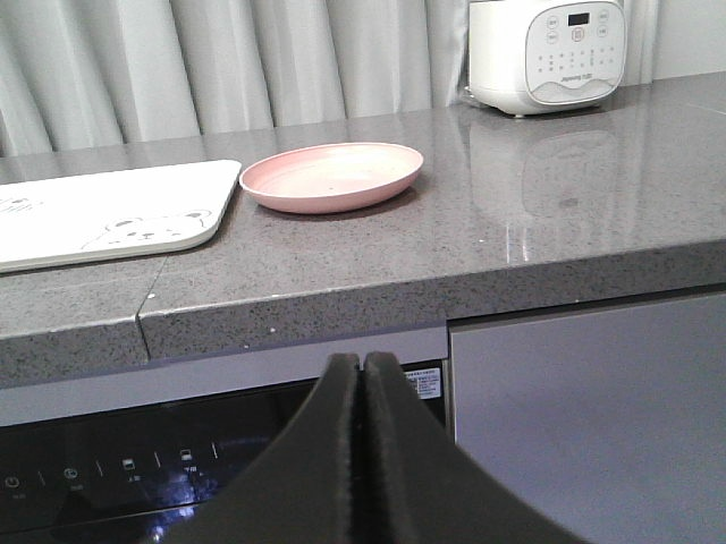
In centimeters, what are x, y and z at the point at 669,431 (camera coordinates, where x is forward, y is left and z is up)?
(52.1, -28.2, -16.1)

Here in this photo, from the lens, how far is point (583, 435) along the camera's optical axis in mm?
513

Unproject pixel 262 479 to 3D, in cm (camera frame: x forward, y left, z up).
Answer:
(7.1, 1.3, -2.8)

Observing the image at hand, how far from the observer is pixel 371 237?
49.3cm

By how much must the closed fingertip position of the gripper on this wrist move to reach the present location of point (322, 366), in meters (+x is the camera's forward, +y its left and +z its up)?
(0.338, 0.033, -0.060)

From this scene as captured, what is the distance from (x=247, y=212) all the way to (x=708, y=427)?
48.8 centimetres

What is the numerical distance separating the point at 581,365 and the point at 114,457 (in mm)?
399

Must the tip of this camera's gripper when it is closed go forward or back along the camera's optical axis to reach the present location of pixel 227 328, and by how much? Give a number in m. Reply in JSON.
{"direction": "forward", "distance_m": 0.296}

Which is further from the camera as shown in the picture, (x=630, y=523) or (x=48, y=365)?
(x=630, y=523)

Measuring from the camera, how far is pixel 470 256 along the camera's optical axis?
44.0 centimetres

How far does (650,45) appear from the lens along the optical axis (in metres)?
0.990

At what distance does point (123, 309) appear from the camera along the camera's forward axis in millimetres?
416

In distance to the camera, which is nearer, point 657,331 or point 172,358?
point 172,358

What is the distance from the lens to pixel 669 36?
1003 mm

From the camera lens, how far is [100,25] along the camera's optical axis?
0.916 metres

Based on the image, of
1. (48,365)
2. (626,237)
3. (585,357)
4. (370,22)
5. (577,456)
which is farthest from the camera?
(370,22)

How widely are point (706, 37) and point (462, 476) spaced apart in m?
1.192

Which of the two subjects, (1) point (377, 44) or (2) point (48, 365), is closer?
(2) point (48, 365)

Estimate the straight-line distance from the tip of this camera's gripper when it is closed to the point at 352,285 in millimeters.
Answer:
297

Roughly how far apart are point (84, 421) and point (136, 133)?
662mm

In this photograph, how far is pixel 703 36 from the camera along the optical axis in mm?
1010

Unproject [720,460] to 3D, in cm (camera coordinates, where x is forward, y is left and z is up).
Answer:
(54.6, -34.5, -19.8)

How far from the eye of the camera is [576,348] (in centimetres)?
47.0

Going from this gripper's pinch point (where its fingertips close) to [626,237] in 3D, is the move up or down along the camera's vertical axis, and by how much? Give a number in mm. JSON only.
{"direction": "up", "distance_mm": 45}

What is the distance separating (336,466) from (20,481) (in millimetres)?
510

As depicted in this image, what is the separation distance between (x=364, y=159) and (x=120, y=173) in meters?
0.319

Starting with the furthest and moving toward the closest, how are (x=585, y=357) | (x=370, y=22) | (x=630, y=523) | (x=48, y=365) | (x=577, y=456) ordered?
(x=370, y=22), (x=630, y=523), (x=577, y=456), (x=585, y=357), (x=48, y=365)
